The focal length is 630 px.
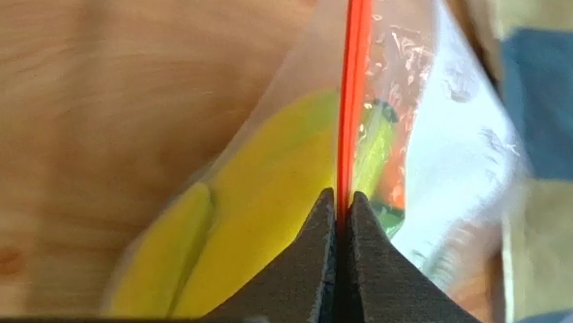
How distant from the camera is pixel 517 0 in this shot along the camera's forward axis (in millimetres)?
460

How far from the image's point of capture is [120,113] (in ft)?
0.85

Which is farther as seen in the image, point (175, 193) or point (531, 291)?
point (531, 291)

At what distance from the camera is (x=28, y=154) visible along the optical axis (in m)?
0.23

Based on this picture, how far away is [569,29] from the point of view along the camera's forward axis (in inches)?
18.22

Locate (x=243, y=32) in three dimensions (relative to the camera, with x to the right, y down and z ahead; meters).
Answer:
(-0.020, -0.063, 0.308)

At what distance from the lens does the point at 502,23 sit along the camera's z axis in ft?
1.54

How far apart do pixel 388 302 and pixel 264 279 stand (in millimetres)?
20

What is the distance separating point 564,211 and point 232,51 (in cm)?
41.8

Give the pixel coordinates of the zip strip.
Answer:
(352, 59)

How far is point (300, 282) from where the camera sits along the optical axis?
93 mm

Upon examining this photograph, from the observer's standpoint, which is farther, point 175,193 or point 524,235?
point 524,235

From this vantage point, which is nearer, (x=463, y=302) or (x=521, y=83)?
(x=521, y=83)

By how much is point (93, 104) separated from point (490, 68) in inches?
14.67

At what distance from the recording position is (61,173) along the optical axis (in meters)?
0.24

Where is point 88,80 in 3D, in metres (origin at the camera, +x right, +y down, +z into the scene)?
(-0.074, -0.031, 0.245)

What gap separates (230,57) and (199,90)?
2.4cm

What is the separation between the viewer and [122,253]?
27.2 centimetres
